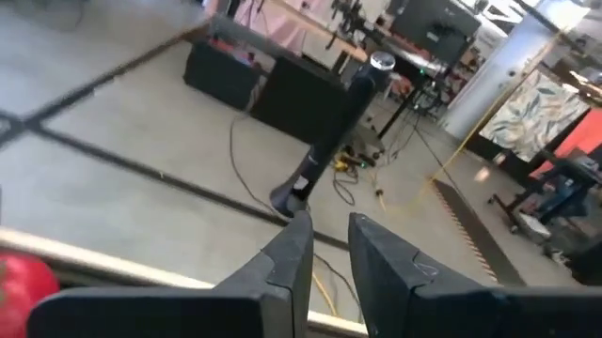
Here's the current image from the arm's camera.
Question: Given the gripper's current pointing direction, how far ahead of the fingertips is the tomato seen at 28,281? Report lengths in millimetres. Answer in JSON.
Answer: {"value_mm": 51}

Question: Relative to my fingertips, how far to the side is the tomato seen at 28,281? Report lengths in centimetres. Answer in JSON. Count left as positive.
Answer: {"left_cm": 17.5}

